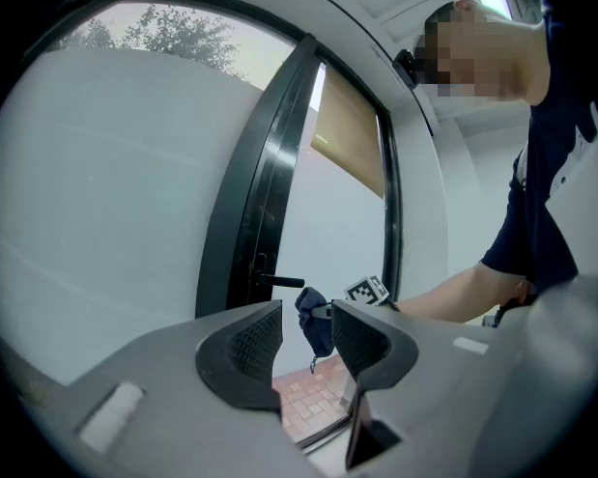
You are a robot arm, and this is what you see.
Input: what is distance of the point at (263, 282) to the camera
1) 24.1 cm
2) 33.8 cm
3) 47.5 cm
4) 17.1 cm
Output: 2
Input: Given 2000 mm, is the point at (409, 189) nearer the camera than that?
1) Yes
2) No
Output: 1
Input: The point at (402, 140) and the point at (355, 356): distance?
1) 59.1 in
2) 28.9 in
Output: 1
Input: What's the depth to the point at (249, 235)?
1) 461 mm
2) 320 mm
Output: 2
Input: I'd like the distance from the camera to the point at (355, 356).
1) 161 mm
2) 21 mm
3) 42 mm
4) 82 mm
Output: 4
